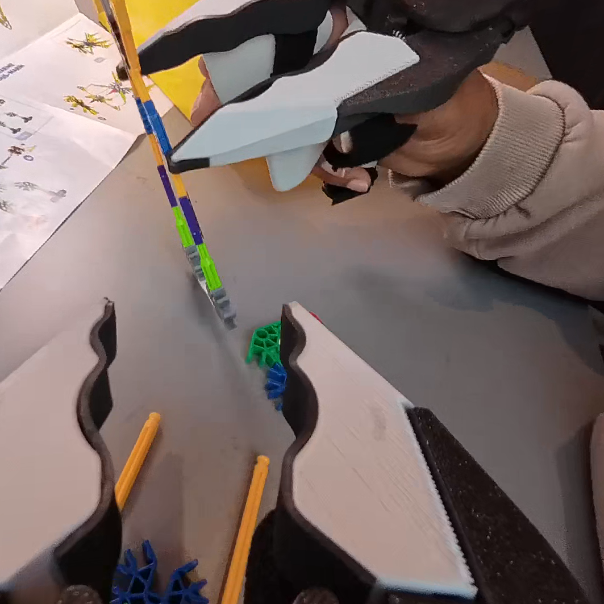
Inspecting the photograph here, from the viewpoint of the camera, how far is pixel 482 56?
210 mm

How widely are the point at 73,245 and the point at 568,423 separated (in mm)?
318

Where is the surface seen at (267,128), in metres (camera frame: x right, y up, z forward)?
(-0.016, 0.065, 0.184)

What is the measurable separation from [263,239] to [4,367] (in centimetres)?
19.5

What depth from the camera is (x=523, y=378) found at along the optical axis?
1.070ft

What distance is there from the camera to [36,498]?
6.3 centimetres

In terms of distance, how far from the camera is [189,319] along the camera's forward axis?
25.2cm

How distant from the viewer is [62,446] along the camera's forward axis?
0.240ft

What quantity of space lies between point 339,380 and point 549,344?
12.10 inches

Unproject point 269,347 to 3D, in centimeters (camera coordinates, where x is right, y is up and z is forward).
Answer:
(-2.0, -2.6, 25.2)

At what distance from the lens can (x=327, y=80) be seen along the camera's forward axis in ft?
0.632

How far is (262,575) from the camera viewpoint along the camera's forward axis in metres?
0.171

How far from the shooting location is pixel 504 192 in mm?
326

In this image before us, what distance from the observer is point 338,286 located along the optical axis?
1.064 feet

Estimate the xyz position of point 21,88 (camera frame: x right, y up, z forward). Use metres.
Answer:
(-0.229, 0.173, 0.354)

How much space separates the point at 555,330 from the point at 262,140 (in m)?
0.290
